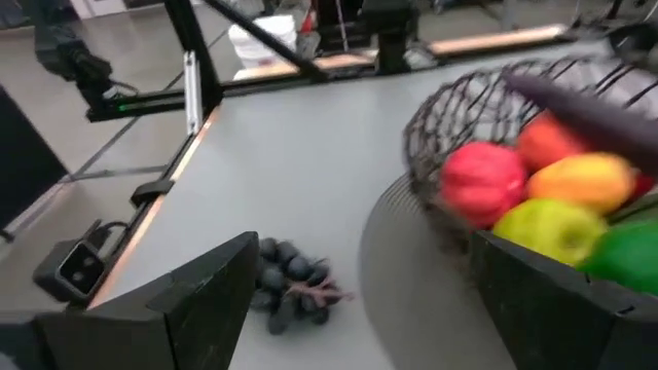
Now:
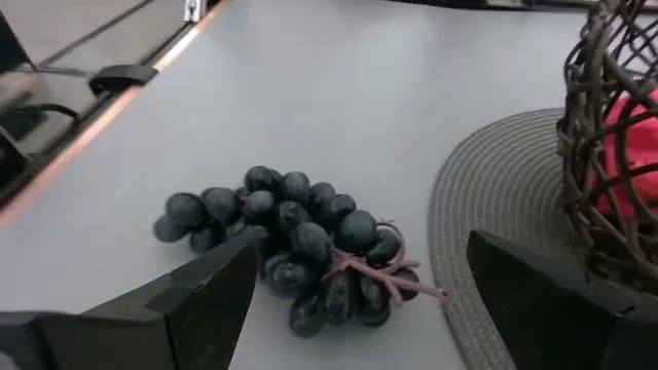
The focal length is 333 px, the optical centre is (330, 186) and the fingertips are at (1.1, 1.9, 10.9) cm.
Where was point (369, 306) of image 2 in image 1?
[307, 310]
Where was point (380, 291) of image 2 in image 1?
[312, 300]
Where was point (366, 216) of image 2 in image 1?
[301, 258]
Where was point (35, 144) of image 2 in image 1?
[105, 251]
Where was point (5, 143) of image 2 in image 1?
[92, 254]
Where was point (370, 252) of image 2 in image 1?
[309, 278]
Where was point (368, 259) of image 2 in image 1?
[309, 283]
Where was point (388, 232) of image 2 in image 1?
[318, 265]
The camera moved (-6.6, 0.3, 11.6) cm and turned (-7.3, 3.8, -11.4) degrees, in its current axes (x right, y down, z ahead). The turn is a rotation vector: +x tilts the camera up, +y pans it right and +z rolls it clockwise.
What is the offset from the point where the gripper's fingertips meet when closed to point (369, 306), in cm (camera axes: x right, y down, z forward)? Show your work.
Same point in image 1: (307, 310)
Lens distortion: small
Without the rotation = (307, 310) rotated by (7.3, -3.8, 11.4) degrees = (267, 256)
Disparity in x = 267 − 369 = -102 px
Pixels from centre = 267 − 330 = -63 px
Depth = (focal length × move right − pixels from centre × move ahead) / disparity = (333 × (-6.6) − (-63) × 11.6) / (-102) = (-2197.8 − (-730.8)) / (-102) = -1467 / (-102) = 14.4 cm
Right of the camera = (x − centre x) × depth / focal length = (369 − 330) × 14.4 / 333 = 1.7 cm
Down from the camera = (y − centre y) × depth / focal length = (306 − 186) × 14.4 / 333 = 5.2 cm
Offset = (right, down, depth) − fingertips = (1.7, 5.2, 14.4) − (1.1, 1.9, 10.9) = (0.6, 3.3, 3.5) cm
Between the fingers? no
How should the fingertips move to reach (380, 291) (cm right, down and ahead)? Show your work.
Same point in image 1: (312, 300)
Lens distortion: small
Without the rotation = (312, 300) rotated by (7.3, -3.8, 11.4) degrees = (273, 248)
Disparity in x = 273 − 380 = -107 px
Pixels from centre = 273 − 330 = -57 px
Depth = (focal length × move right − pixels from centre × move ahead) / disparity = (333 × (-6.6) − (-57) × 11.6) / (-107) = (-2197.8 − (-661.2)) / (-107) = -1536.6 / (-107) = 14.4 cm
Right of the camera = (x − centre x) × depth / focal length = (380 − 330) × 14.4 / 333 = 2.2 cm
Down from the camera = (y − centre y) × depth / focal length = (291 − 186) × 14.4 / 333 = 4.5 cm
Offset = (right, down, depth) − fingertips = (2.2, 4.5, 14.4) − (1.1, 1.9, 10.9) = (1.1, 2.6, 3.5) cm
Between the fingers? no
